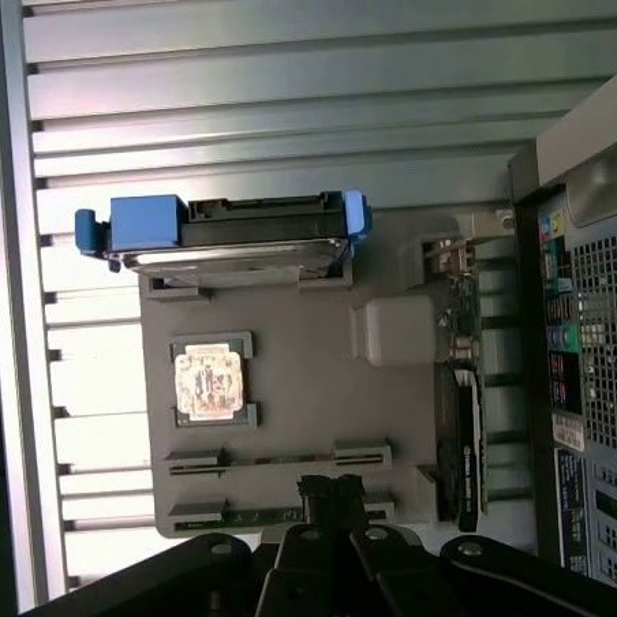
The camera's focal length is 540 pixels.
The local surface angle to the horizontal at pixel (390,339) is 3°.
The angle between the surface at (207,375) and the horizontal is 2°.
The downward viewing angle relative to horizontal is 88°.
